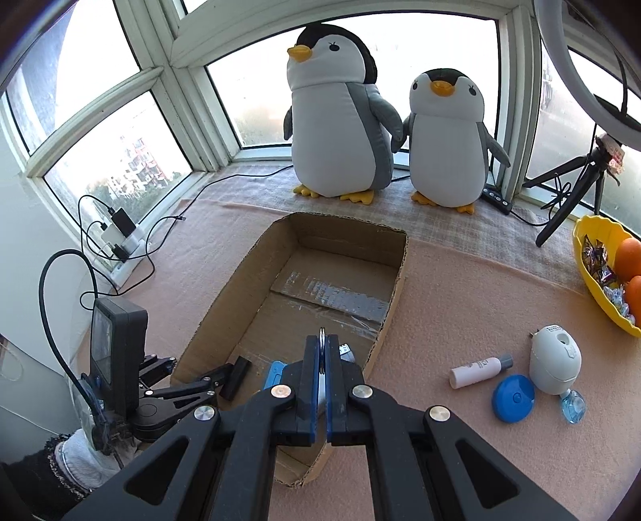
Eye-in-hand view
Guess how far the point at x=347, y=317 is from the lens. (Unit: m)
0.268 metres.

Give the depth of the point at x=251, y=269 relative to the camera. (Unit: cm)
28.7 centimetres.

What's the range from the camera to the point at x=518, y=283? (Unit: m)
0.241 metres.

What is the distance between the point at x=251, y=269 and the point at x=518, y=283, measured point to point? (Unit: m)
0.336 metres.

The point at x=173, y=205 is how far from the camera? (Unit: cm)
55.7 centimetres.

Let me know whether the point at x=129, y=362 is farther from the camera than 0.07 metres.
Yes.

